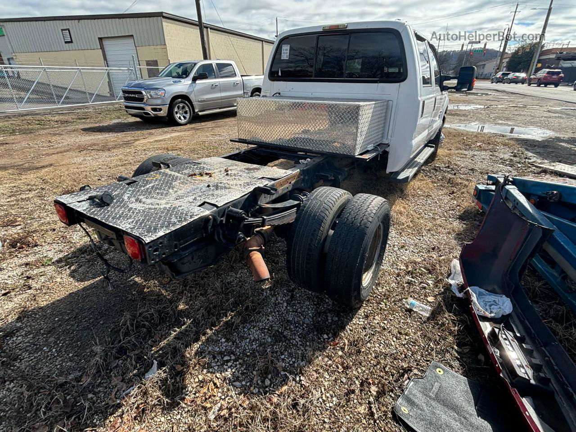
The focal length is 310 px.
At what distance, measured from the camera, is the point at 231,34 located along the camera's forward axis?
92.1 ft

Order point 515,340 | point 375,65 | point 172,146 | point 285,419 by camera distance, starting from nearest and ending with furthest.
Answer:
point 285,419 → point 515,340 → point 375,65 → point 172,146

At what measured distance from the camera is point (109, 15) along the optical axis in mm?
21828

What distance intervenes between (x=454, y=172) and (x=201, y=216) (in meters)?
5.42

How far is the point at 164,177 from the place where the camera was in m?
2.79

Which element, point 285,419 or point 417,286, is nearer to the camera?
point 285,419

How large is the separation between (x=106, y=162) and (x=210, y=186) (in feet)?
16.3

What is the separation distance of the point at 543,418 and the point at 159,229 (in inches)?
92.9

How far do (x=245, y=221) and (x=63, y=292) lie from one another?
189cm

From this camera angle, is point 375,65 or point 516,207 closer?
point 516,207

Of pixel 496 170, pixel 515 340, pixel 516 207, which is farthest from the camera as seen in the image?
pixel 496 170

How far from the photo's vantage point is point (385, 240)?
2.85 meters

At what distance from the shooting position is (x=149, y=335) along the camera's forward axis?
2293 mm

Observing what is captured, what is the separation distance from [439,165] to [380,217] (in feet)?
15.1

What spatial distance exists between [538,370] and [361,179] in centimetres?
378

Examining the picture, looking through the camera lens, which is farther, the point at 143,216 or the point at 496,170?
the point at 496,170

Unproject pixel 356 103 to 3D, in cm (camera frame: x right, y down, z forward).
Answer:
(66, -108, 299)

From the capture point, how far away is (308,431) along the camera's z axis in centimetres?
172

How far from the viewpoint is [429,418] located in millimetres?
1771

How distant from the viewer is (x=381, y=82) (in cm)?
365

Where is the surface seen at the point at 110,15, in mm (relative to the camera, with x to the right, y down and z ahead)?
(-12531, -14115, 21812)

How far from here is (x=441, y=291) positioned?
279cm

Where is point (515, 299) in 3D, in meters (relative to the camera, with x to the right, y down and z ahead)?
(1.75, 0.65, 2.39)
